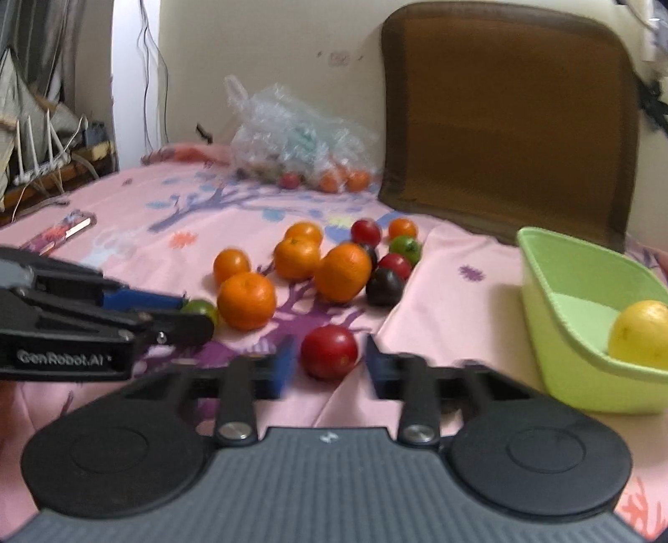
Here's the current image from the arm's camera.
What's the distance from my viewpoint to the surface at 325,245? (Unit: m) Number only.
0.294
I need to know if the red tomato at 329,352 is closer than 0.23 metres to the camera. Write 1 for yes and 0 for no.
1
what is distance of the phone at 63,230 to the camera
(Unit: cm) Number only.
29.4
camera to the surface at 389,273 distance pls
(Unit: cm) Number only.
20.8
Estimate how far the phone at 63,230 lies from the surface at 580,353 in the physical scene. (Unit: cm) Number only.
50.5
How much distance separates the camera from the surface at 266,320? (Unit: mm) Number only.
188
